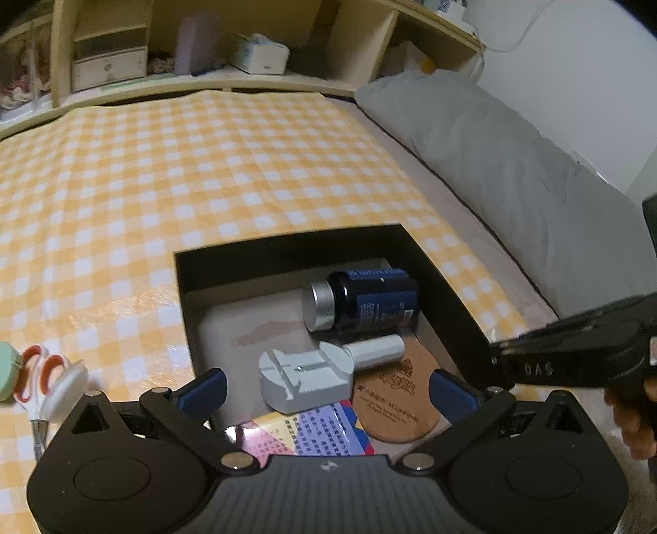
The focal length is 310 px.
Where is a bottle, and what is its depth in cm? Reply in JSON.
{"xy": [375, 299], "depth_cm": 23.3}
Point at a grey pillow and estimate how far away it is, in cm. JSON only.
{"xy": [575, 234], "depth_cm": 37.4}
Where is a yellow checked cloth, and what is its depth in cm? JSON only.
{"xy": [103, 192], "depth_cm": 27.3}
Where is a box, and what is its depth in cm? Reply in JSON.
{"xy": [256, 54], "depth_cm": 49.6}
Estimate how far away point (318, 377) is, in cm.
19.6
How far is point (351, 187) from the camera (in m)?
0.397
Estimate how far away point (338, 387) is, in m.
0.193
